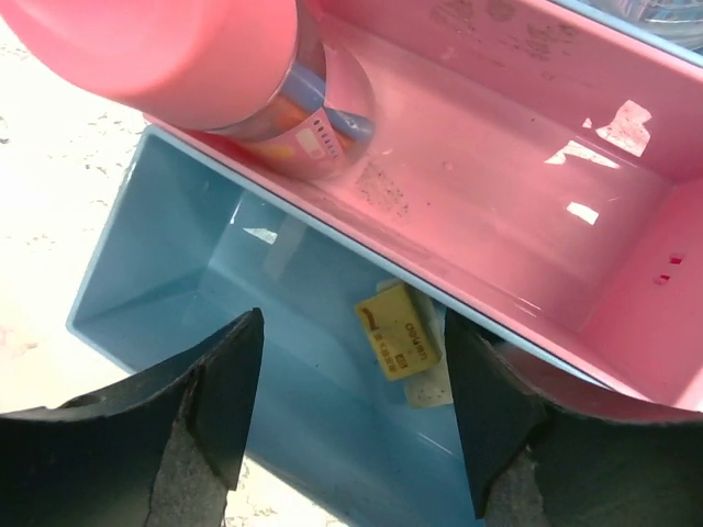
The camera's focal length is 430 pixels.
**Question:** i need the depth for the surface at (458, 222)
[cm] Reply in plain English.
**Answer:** In this image, the depth of the surface at (458, 222) is roughly 17.5 cm.

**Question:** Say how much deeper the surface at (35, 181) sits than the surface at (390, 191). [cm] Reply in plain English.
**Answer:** The front-to-back separation from the surface at (390, 191) back to the surface at (35, 181) is 4.3 cm.

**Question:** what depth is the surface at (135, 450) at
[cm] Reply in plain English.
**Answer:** Looking through the camera, the surface at (135, 450) is about 6.3 cm away.

